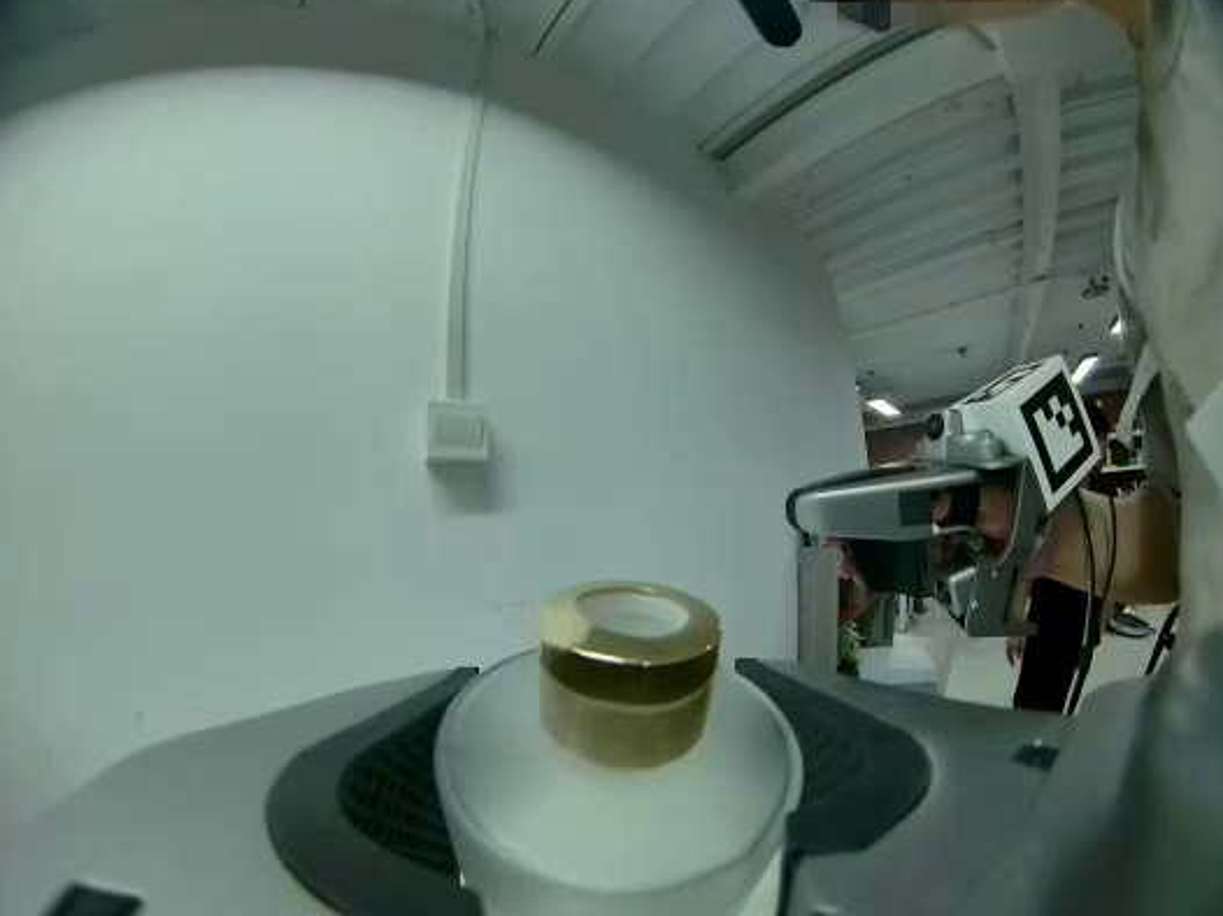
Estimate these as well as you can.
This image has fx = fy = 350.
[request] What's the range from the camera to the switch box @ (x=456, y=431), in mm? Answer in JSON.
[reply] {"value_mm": 437}
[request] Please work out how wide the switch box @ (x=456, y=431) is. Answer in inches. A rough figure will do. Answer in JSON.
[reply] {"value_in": 3}
